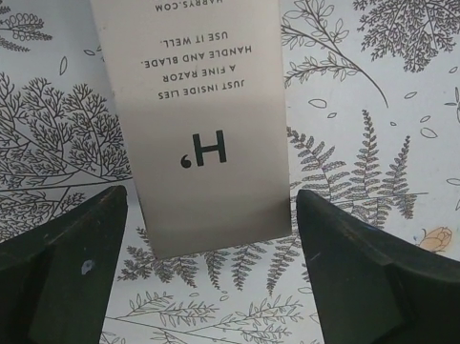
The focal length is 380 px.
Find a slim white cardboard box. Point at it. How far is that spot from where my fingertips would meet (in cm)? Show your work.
Where the fingertips would meet: at (210, 197), depth ≈ 14.9 cm
Slim white cardboard box: at (193, 83), depth ≈ 11.8 cm
Forward = object depth − fingertip depth = 11.8 − 14.9 = -3.1 cm
Right of the fingertips ≈ -0.5 cm
Down from the fingertips ≈ -4.0 cm
Distance = √(forward² + right² + down²) = √((-3.1)² + (-0.5)² + (-4.0)²) = 5.1 cm
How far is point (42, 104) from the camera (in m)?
0.151
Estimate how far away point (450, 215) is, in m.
0.200
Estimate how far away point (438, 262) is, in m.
0.079
